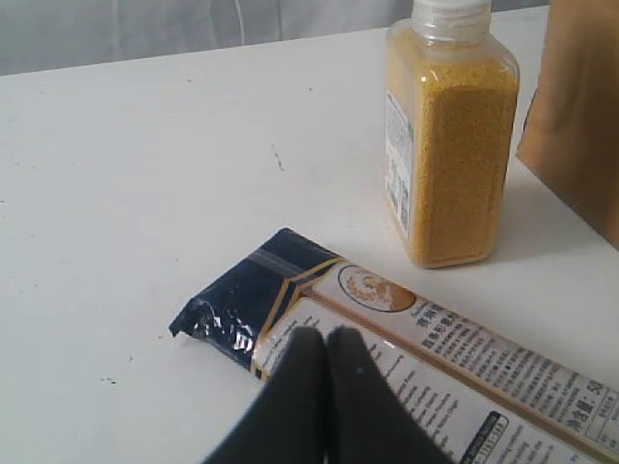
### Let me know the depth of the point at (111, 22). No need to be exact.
730 millimeters

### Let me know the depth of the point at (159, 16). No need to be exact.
731 millimeters

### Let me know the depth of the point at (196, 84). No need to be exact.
615 millimeters

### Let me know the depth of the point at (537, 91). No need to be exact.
428 millimeters

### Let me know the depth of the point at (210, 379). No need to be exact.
325 millimeters

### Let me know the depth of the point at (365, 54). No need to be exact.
651 millimeters

